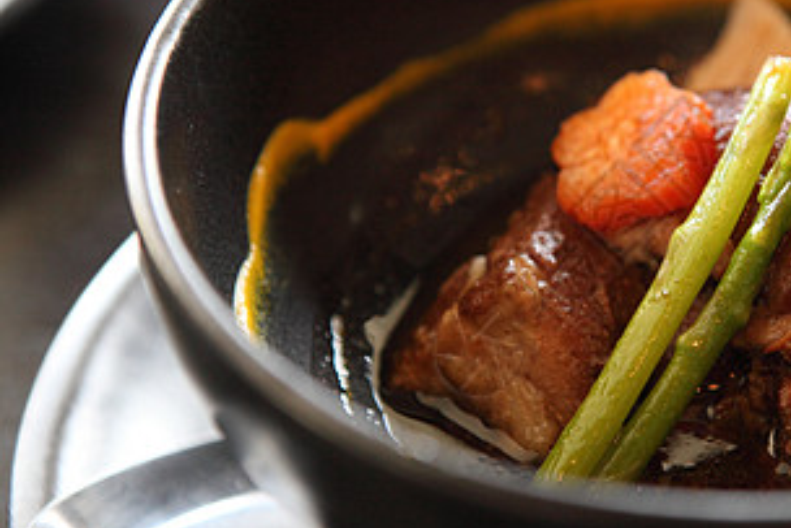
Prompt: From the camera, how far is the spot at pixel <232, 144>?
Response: Close to 28.7 cm.

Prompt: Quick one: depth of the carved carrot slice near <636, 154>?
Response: 29.2 cm.

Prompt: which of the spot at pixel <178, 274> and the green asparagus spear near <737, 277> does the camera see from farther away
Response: The green asparagus spear near <737, 277>, by depth.

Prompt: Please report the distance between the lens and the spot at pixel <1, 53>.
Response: Approximately 37.5 cm.

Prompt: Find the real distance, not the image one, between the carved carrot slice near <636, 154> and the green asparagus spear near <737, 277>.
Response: They're about 3.2 cm apart.

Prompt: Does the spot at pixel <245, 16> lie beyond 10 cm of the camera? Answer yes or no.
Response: Yes.

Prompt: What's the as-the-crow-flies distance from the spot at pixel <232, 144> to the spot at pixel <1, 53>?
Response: Looks like 11.0 cm.

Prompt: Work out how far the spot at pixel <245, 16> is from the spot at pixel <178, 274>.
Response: 6.9 cm

